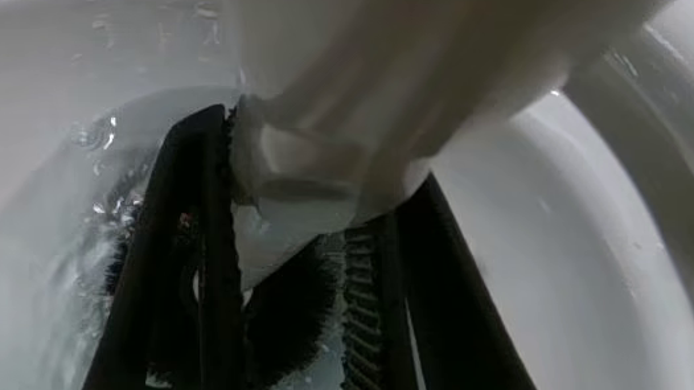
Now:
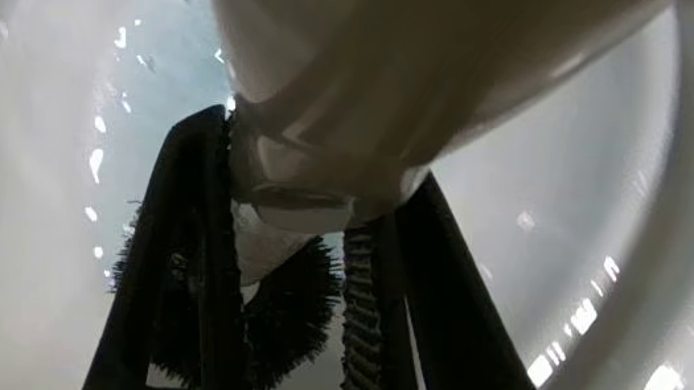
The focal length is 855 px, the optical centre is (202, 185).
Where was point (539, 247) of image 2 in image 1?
out of view
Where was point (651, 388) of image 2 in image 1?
out of view
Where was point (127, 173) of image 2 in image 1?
out of view
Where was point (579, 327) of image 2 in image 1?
out of view
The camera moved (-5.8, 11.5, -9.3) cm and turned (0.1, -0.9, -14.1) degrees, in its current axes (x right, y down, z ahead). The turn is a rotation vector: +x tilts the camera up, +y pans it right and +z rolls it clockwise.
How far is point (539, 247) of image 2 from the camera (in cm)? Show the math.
In image 1: out of view, so can't triangulate
Estimated depth ~ 32.1 cm
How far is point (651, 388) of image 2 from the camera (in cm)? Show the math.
In image 1: out of view, so can't triangulate
Estimated depth ~ 25.1 cm
